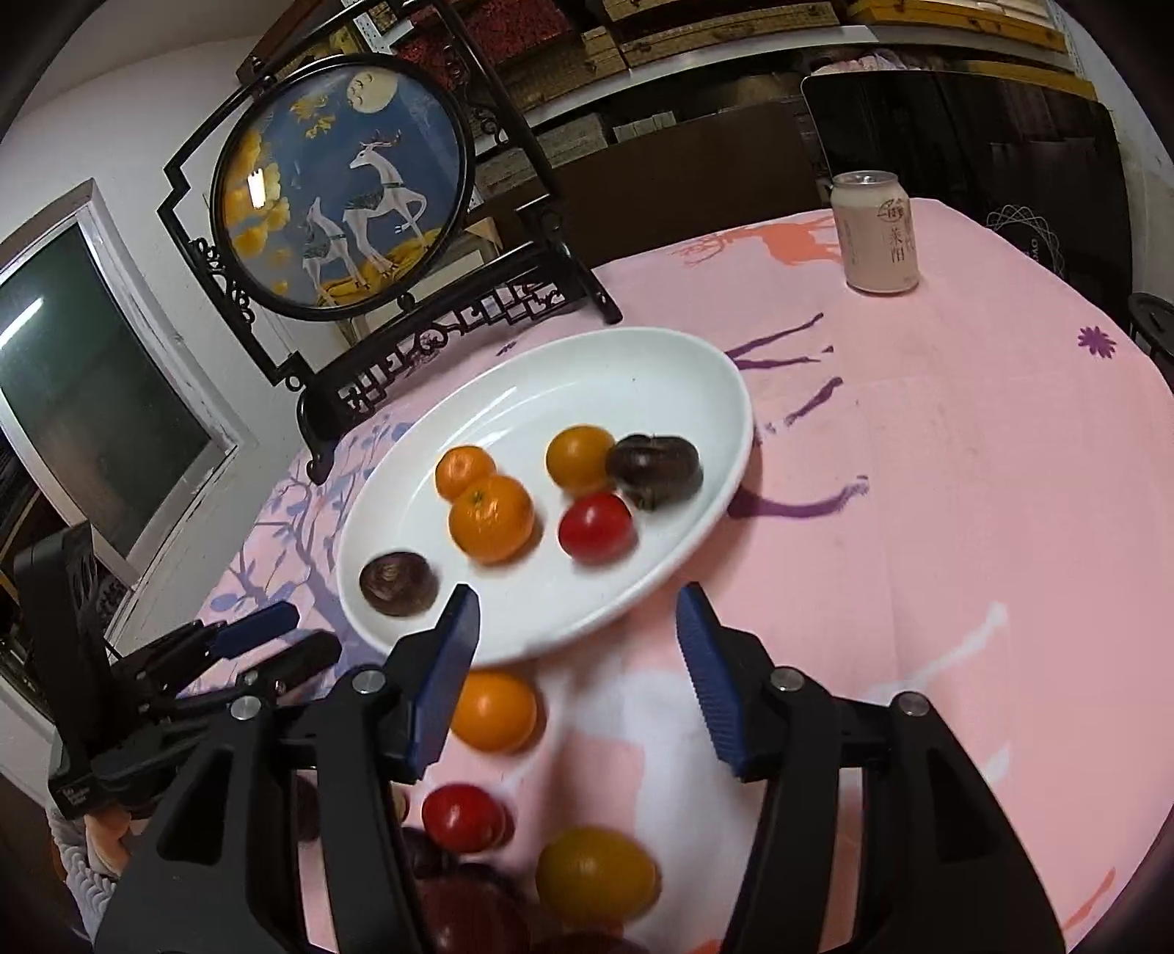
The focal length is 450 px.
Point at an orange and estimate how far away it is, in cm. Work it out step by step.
Location: (491, 518)
Edge pixels: (462, 550), (524, 488)
Span in pixels = sqrt((524 - 462)^2 + (550 - 488)^2) = 88 px
Real span ≈ 4.4 cm
Depth = focal length * real span / span in pixels = 450 * 4.4 / 88 = 22.5 cm
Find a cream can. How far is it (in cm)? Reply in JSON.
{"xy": [870, 203], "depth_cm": 22.2}
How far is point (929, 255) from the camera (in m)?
0.274
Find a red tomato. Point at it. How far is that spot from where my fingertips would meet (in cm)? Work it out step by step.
Where the fingertips would meet: at (585, 603), depth ≈ 12.9 cm
Red tomato: at (596, 531), depth ≈ 19.0 cm
Forward = object depth - fingertip depth = 19.0 - 12.9 = 6.1 cm
Right of the fingertips ≈ 0.5 cm
Down from the fingertips ≈ -1.4 cm
Straight-line distance = sqrt(forward^2 + right^2 + down^2) = sqrt(6.1^2 + 0.5^2 + (-1.4)^2) = 6.3 cm
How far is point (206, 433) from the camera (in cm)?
105.2
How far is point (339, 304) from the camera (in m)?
0.422
